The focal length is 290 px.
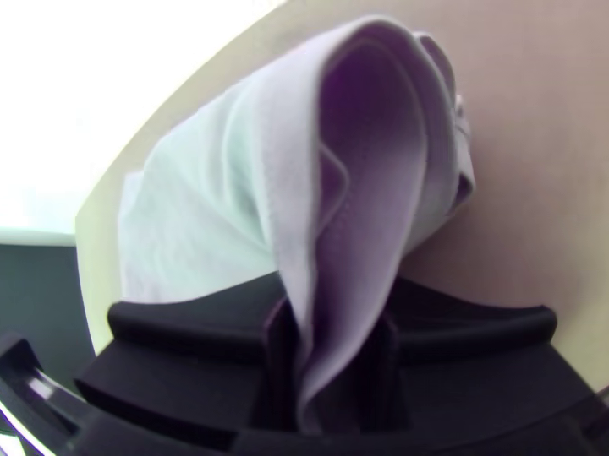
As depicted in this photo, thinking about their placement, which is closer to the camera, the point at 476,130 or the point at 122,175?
the point at 476,130

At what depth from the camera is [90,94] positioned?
0.251 metres

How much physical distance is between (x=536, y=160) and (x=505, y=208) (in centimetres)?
2.5

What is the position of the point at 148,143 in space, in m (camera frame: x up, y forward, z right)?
(0.093, 0.294, -0.185)

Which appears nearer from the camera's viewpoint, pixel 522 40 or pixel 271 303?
pixel 271 303

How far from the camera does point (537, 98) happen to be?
0.277 ft

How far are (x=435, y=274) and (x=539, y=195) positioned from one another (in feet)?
0.189

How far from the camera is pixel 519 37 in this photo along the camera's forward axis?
0.084 metres

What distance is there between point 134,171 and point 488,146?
370 mm

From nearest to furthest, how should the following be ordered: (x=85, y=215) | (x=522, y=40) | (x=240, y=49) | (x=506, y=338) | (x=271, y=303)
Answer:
(x=506, y=338)
(x=271, y=303)
(x=522, y=40)
(x=240, y=49)
(x=85, y=215)

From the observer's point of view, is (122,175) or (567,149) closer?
(567,149)

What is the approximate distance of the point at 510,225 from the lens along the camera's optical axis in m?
0.098

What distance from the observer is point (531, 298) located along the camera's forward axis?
9.2 cm

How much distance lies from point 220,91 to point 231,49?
1.54 inches

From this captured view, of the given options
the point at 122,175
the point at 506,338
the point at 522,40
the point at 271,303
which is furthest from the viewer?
the point at 122,175

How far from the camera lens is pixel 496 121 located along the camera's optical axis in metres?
0.098

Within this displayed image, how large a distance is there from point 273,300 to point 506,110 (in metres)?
0.117

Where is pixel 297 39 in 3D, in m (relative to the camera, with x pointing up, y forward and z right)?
(0.123, 0.161, -0.007)

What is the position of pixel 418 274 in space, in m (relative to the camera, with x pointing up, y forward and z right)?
(-0.022, 0.123, 0.051)

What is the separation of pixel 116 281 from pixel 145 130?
0.238m

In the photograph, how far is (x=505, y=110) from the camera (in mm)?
95

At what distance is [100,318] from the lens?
510mm

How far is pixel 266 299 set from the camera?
6.5cm
